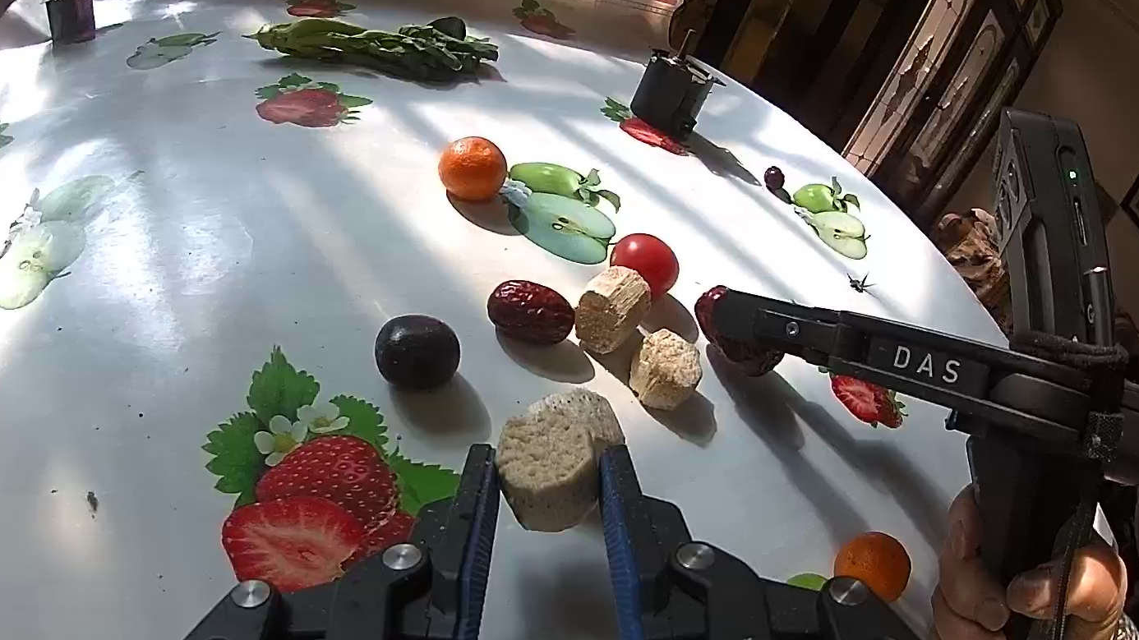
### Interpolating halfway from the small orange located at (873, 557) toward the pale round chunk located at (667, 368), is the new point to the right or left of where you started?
left

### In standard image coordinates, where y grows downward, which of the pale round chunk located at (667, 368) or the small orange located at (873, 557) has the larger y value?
the small orange

